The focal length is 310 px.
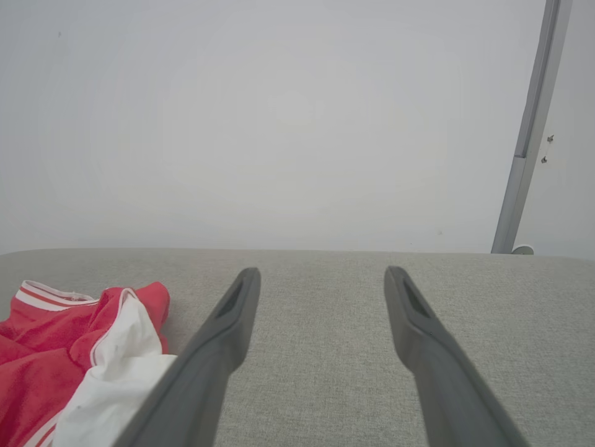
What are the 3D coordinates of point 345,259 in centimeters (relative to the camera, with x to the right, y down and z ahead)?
(6.5, 4.9, 41.1)

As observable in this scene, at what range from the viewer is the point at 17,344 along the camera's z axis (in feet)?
0.81

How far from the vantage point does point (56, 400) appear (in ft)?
0.69

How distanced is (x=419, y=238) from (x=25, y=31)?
78.5 cm

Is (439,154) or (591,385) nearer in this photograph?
(591,385)

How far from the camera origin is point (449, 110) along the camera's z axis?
0.47 metres

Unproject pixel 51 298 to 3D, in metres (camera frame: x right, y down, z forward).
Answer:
(-0.225, 0.068, 0.287)

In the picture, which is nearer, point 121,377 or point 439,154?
point 121,377

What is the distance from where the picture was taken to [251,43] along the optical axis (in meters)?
0.48

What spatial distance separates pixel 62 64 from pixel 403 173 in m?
0.62

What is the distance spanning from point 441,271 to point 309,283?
165 millimetres

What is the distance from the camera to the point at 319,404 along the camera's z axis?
23.1cm

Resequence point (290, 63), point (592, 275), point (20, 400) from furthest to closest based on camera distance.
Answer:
point (290, 63) → point (592, 275) → point (20, 400)

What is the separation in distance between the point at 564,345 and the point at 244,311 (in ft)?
1.04

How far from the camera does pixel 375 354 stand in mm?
264

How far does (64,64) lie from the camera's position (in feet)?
1.76

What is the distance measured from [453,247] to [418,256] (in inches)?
8.15

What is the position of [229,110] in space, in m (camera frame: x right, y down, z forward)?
(-0.114, -0.191, 0.526)

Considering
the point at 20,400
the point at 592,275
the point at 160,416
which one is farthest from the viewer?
the point at 592,275

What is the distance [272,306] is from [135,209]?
17.41 inches

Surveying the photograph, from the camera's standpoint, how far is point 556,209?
0.54 m

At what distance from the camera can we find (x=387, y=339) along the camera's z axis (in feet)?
0.91

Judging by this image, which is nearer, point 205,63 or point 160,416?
point 160,416
